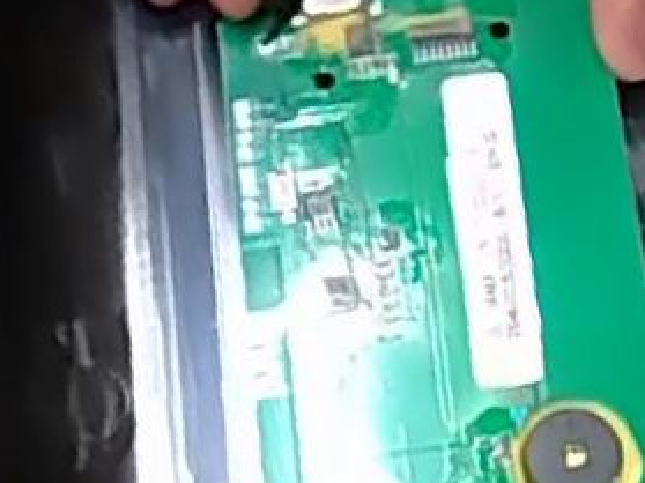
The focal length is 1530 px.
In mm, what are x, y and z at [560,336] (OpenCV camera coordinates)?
(35, 14, 223)

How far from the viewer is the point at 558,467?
0.693 ft

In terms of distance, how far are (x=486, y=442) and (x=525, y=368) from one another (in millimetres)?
12

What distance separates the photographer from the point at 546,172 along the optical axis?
23.3cm

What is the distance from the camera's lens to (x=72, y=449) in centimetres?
22.9

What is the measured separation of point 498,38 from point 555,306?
45 millimetres

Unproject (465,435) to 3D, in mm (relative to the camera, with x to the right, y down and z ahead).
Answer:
(21, 28, 220)

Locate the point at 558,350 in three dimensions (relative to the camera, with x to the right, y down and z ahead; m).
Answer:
(0.035, 0.016, 0.223)

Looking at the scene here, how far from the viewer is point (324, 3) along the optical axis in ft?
0.794

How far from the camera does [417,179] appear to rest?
0.770ft

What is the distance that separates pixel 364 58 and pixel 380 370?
5.0 cm

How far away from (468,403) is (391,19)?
2.47 inches

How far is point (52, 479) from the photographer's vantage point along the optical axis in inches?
8.93

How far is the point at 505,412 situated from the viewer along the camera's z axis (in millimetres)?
221

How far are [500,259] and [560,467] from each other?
3.4 centimetres

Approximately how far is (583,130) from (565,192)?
0.036ft

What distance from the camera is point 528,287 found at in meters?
0.226

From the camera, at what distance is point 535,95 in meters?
0.237
